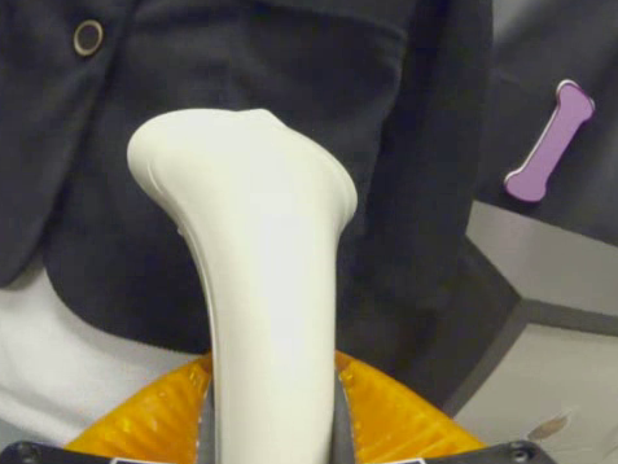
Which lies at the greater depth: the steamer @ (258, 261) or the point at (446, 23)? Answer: the point at (446, 23)
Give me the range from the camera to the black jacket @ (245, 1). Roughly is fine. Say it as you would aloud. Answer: twenty-one centimetres
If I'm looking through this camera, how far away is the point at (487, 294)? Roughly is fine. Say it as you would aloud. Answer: twenty-four centimetres
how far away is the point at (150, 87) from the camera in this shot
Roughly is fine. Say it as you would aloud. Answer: twenty-two centimetres
